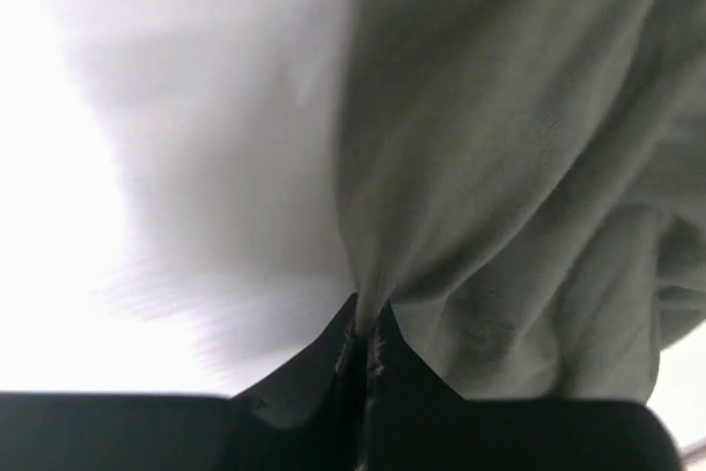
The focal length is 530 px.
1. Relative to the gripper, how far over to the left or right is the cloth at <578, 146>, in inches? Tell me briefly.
The left/right gap between the gripper fingers and the cloth at <578, 146> measures 2.3 inches right.
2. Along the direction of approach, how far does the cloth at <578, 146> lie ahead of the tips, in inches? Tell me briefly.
The along-axis distance from the fingertips to the cloth at <578, 146> works out to 1.1 inches.
